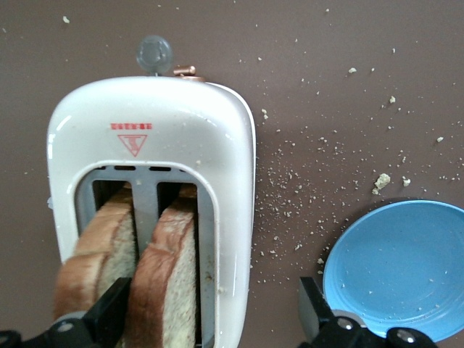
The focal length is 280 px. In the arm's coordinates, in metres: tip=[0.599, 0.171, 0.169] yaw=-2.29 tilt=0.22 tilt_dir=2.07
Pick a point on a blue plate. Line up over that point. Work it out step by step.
Blue plate: pixel (402, 269)
Where the gripper would land: (219, 267)
Gap right in the picture ≈ 0.205 m
Gap up in the picture ≈ -0.109 m
Picture right, in the arm's axes = (cos(yaw), sin(yaw)) = (cos(-2.29), sin(-2.29)) = (-0.659, -0.752)
Picture up, in the arm's axes = (-sin(yaw), cos(yaw)) = (0.752, -0.659)
Move = gap right · picture right + gap up · picture up = 0.205 · (-0.659, -0.752) + (-0.109) · (0.752, -0.659) = (-0.217, -0.082) m
Goal = tip + move = (0.599, 0.171) + (-0.217, -0.082) = (0.382, 0.089) m
Distance to move = √((-0.217)² + (-0.082)²) = 0.232 m
Lined up before the move (within 0.02 m)? 0.232 ≥ 0.02, so no
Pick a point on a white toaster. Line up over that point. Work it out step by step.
White toaster: pixel (156, 138)
Where the gripper would land: (219, 267)
Gap right in the picture ≈ -0.034 m
Gap up in the picture ≈ 0.082 m
Picture right, in the arm's axes = (cos(yaw), sin(yaw)) = (cos(-2.29), sin(-2.29)) = (-0.659, -0.752)
Picture up, in the arm's axes = (-sin(yaw), cos(yaw)) = (0.752, -0.659)
Move = gap right · picture right + gap up · picture up = -0.034 · (-0.659, -0.752) + 0.082 · (0.752, -0.659) = (0.084, -0.028) m
Goal = tip + move = (0.599, 0.171) + (0.084, -0.028) = (0.683, 0.143) m
Distance to move = √(0.084² + (-0.028)²) = 0.089 m
Lined up before the move (within 0.02 m)? 0.089 ≥ 0.02, so no
